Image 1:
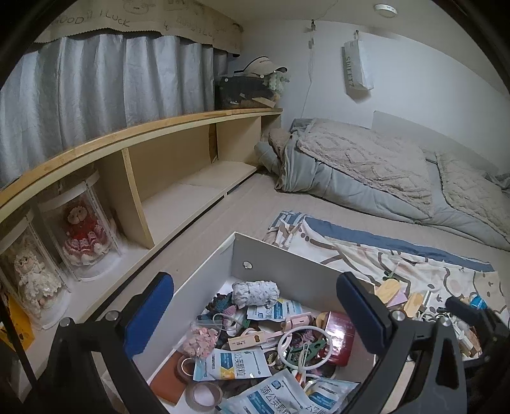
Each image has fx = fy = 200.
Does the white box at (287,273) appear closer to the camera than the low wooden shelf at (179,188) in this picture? Yep
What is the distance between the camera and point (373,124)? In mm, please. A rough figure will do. 882 mm
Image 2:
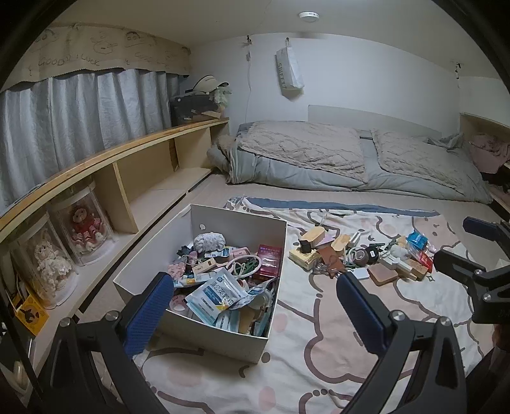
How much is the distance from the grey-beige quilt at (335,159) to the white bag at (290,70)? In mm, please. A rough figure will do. 630 mm
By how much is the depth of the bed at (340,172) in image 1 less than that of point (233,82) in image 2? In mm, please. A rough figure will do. 424 mm
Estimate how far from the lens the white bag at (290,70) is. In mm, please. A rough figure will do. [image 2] 929 mm
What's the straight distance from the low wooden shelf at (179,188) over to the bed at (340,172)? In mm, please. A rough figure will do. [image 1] 633 mm
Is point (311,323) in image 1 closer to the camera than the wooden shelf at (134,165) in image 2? Yep
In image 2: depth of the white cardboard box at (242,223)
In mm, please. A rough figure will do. 498 mm
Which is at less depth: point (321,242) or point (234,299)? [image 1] Point (234,299)
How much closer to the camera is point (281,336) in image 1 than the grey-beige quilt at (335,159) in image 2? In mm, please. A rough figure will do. 639 mm
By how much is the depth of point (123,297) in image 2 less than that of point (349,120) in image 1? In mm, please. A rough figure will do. 673 mm
